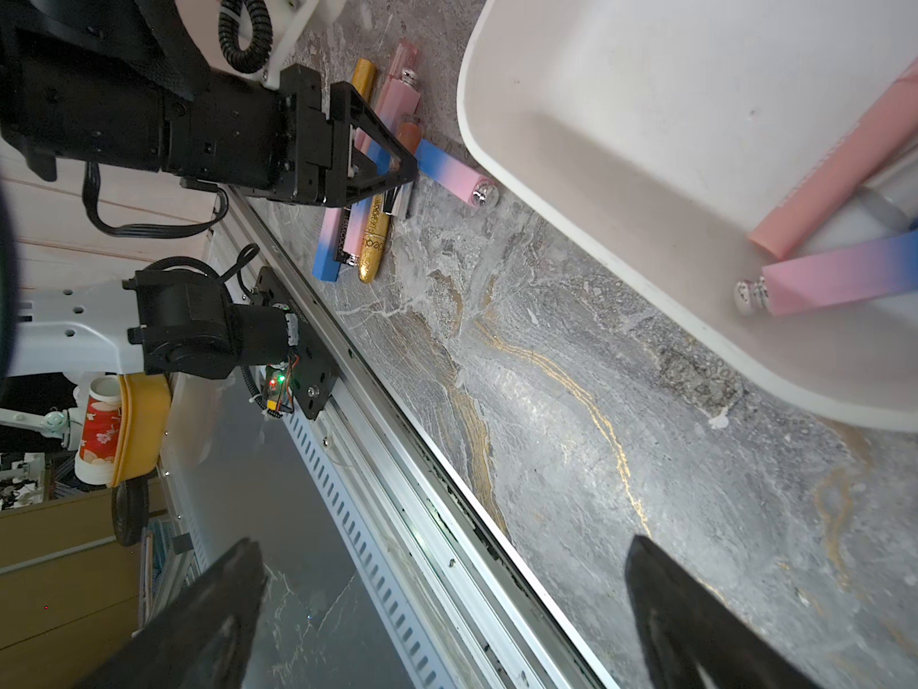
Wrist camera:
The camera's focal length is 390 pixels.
offset from gripper axis to the square pink-and-blue stick at column 895, row 265 (mm) ... right: 159, up: 48
forward fingertip travel left to the pink stick at column 849, row 155 (mm) ... 100
the square pink-and-blue stick at column 895, row 265 distance from lens (mm) ... 138
the pink stick at column 849, row 155 horizontal offset from tool tip (mm) ... right: 152
